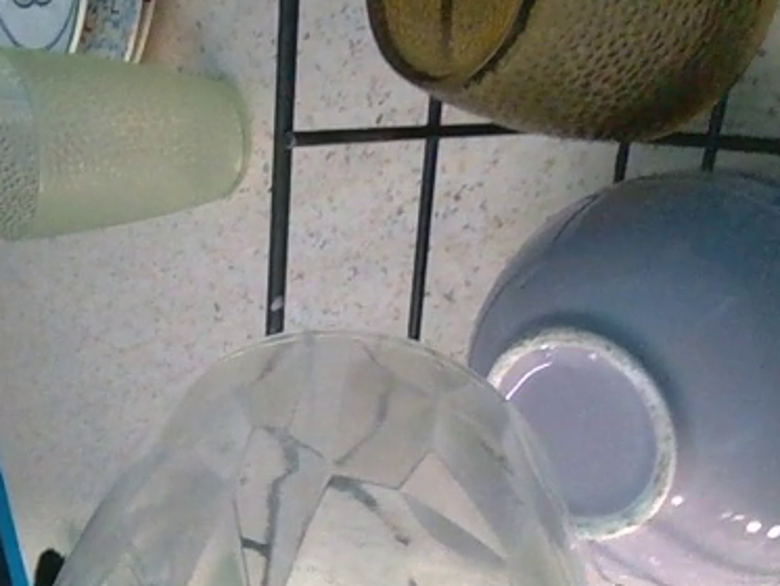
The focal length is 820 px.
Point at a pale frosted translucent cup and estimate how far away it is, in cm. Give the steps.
Position in the image: (82, 141)
Edges: (106, 59), (106, 224)
Apparent span = 224 − 59 = 165 px
Actual span ≈ 6.9 cm
Depth = focal length × actual span ÷ apparent span = 820 × 6.9 ÷ 165 = 34.3 cm
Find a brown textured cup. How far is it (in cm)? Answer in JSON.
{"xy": [592, 9], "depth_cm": 16.6}
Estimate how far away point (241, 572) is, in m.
0.067
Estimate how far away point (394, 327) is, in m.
0.349
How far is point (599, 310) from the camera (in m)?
0.182
